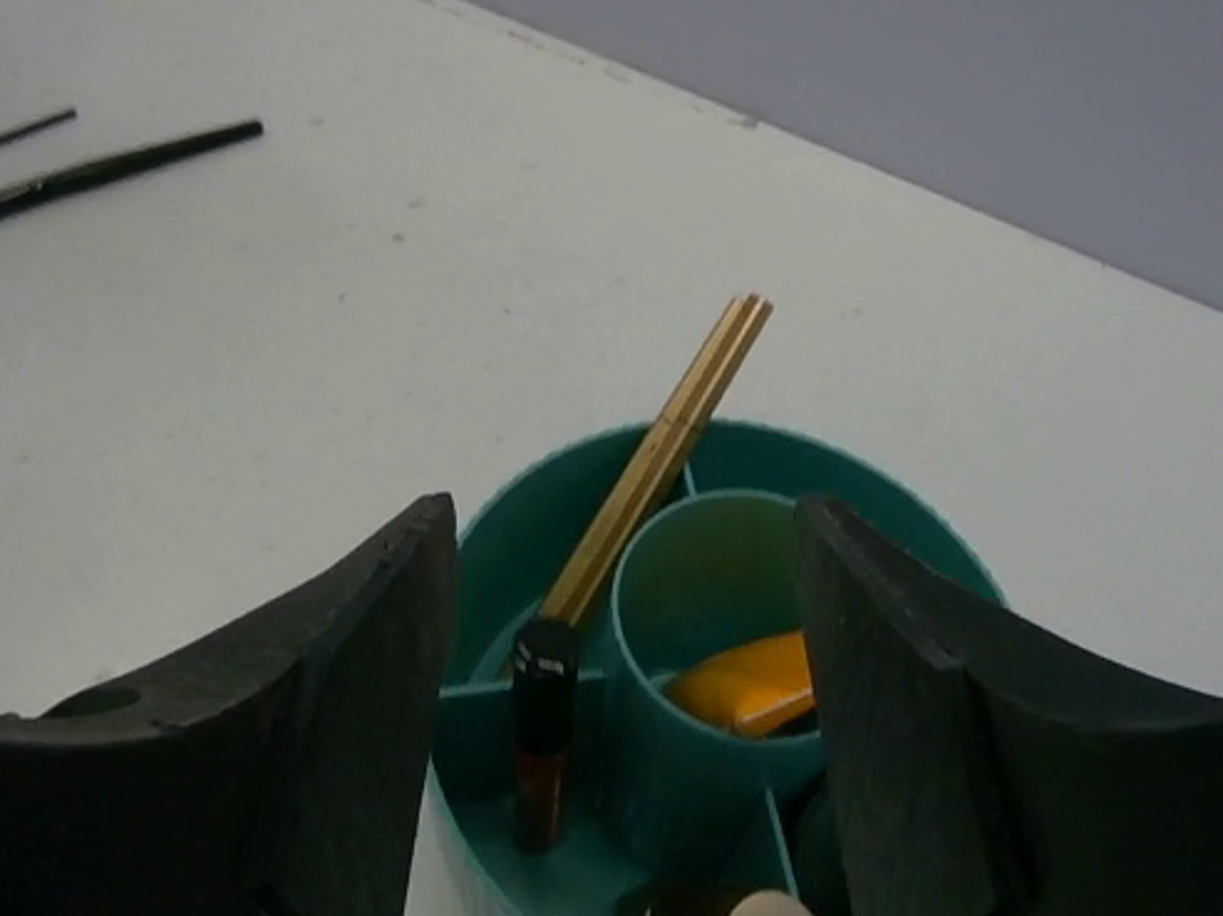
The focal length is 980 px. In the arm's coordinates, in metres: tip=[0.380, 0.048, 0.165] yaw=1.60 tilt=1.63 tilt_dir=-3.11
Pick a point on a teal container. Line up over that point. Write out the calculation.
Teal container: pixel (675, 795)
Where the gripper would land: (567, 877)
Offset right in the picture ~ 0.021 m
Offset up in the picture ~ -0.004 m
Picture right, in the arm's axes = (cos(yaw), sin(yaw)) = (cos(1.60), sin(1.60)) = (-0.029, 1.000)
Picture up, in the arm's axes = (-sin(yaw), cos(yaw)) = (-1.000, -0.029)
Move = offset right * picture right + offset up * picture up = 0.021 * (-0.029, 1.000) + (-0.004) * (-1.000, -0.029) = (0.003, 0.021) m
Goal = tip + move = (0.380, 0.048) + (0.003, 0.021) = (0.383, 0.069) m
Distance to move = sqrt(0.003**2 + 0.021**2) = 0.021 m
Lined up already (within 0.02 m)? 0.021 >= 0.02, so no
